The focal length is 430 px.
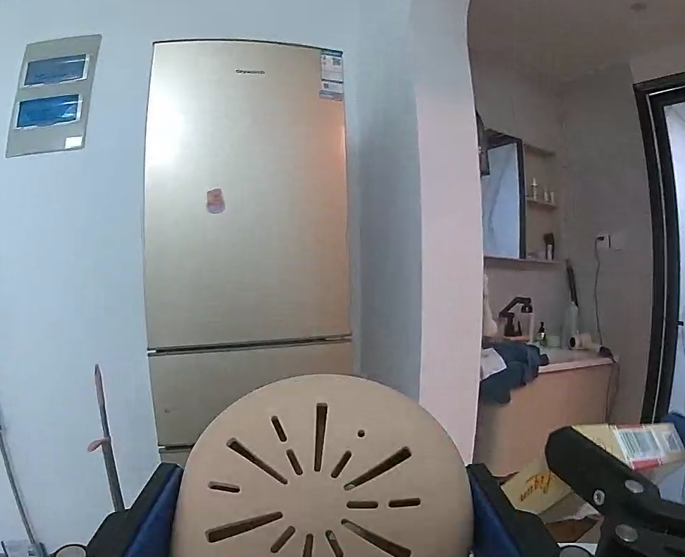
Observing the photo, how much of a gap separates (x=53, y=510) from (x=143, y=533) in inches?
70.07

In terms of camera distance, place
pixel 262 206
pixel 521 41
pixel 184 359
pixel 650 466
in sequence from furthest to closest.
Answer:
1. pixel 521 41
2. pixel 262 206
3. pixel 184 359
4. pixel 650 466

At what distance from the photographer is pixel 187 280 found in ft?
3.234

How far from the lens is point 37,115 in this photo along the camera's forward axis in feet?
4.120

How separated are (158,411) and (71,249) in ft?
2.494

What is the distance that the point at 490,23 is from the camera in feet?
5.444

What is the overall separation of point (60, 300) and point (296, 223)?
918 millimetres

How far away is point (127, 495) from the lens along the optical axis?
1344 millimetres

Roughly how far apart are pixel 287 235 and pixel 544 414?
1.157 meters

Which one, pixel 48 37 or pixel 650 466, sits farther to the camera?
pixel 48 37

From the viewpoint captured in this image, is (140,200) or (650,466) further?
(140,200)

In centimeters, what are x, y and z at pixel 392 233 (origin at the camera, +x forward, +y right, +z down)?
(147.2, 16.9, -15.5)

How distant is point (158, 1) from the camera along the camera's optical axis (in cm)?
142.0

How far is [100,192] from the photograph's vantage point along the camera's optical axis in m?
1.356

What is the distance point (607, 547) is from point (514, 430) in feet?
5.007

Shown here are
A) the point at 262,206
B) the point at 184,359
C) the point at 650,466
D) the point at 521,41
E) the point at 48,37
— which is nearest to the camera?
the point at 650,466

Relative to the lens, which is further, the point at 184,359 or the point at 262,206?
the point at 262,206

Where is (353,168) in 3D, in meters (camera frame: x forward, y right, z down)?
(1.729, 0.046, -0.451)

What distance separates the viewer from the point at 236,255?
1.028m

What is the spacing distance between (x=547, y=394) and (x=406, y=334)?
0.618 meters

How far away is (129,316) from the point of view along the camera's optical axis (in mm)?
1389

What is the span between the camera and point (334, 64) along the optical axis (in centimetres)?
112.3

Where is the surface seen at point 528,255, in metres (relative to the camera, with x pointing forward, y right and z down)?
(2.003, 0.915, -0.138)
